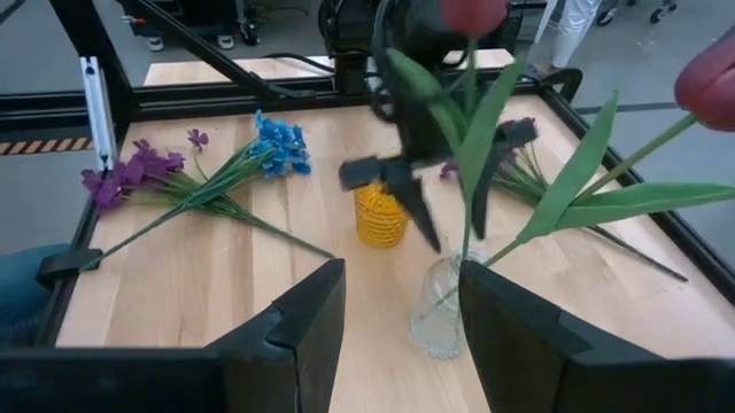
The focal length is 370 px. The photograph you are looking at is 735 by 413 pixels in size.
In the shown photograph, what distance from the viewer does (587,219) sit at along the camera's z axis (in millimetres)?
203

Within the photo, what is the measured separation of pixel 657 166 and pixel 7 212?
3031mm

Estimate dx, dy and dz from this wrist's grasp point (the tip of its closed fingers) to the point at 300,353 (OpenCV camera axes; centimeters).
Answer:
(-2.2, 0.4, -5.0)

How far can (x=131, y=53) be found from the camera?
91.72 inches

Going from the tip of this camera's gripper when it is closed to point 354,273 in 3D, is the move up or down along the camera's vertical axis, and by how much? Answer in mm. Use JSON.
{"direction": "down", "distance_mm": 56}

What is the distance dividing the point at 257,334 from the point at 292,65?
0.731 metres

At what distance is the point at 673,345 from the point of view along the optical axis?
0.391 meters

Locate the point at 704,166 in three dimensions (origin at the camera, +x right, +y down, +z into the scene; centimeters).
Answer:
(180.2, -22.6, 198.3)

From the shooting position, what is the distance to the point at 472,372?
36.0 centimetres

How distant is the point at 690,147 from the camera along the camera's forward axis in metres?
2.094

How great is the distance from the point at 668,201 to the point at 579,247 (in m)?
0.337

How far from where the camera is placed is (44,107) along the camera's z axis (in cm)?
57.1

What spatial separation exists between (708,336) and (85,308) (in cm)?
66.0

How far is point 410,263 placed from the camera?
44.0 cm

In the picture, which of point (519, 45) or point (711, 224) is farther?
point (519, 45)

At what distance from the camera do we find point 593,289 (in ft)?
1.417

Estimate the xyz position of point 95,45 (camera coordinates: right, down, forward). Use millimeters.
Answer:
(-368, -219, 494)

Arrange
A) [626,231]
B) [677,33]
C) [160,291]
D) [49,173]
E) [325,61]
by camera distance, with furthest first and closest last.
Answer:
[677,33]
[49,173]
[325,61]
[626,231]
[160,291]

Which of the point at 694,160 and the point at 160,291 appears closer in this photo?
the point at 160,291

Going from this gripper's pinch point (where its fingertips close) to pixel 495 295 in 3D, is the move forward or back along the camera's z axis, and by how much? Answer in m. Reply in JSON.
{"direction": "back", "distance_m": 0.028}

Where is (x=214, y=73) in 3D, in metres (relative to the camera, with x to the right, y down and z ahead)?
(-0.286, -0.248, 0.679)

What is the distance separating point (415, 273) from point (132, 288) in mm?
308

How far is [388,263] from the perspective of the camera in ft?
1.436

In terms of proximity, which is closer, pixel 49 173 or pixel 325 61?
pixel 325 61

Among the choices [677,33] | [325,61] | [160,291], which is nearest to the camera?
[160,291]

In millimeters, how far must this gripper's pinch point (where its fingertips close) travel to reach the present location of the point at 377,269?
327

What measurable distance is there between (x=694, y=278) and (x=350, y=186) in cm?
44.6
